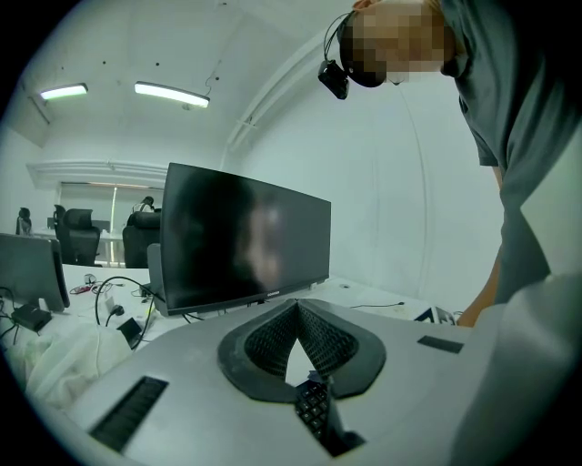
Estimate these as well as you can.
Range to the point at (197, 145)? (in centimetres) 215.2 cm
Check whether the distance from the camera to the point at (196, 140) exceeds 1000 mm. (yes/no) Yes
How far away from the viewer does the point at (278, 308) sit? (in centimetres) 9.1 cm
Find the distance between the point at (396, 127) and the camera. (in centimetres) 63.6 cm
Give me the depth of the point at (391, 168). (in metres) 0.694 m
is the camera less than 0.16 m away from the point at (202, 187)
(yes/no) No
